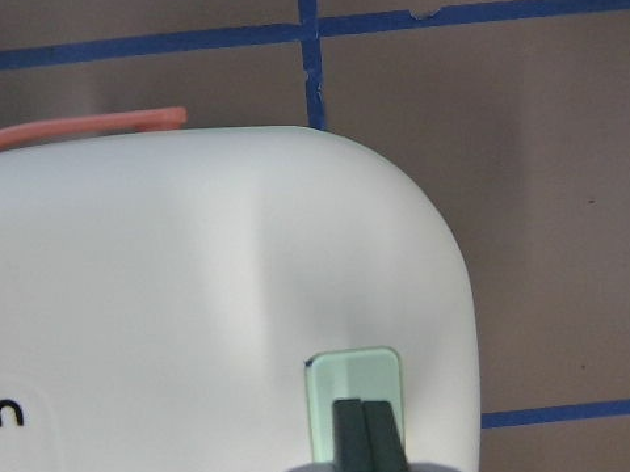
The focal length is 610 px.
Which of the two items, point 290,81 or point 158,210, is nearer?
point 158,210

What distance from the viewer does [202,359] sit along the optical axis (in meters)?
0.171

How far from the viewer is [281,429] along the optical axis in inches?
6.80

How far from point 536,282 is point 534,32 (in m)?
0.141

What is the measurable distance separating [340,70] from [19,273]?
21.1 centimetres

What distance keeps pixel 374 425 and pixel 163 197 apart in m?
0.082

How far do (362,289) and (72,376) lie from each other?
85 mm

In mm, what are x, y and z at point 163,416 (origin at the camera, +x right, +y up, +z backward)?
(-43, -51, -174)

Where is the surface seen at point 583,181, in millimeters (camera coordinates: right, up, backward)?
(152, 31, -341)

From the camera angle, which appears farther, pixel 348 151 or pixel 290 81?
pixel 290 81

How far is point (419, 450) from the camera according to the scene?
17.7 centimetres

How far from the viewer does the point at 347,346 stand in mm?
169

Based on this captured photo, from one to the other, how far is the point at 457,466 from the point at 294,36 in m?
0.232

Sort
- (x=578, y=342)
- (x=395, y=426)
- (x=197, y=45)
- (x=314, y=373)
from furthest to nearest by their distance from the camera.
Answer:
(x=578, y=342) → (x=197, y=45) → (x=314, y=373) → (x=395, y=426)

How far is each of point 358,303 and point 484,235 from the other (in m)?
0.199

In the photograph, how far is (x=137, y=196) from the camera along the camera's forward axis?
168 mm

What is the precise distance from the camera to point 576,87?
330 mm

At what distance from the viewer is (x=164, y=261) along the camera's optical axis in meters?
0.168

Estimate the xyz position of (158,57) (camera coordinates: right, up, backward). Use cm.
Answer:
(-8.5, 9.7, -32.5)

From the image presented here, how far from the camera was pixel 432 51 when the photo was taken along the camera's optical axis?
325 mm

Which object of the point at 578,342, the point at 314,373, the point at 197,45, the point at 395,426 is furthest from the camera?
the point at 578,342

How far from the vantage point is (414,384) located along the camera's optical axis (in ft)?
0.569

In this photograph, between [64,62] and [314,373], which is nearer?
[314,373]
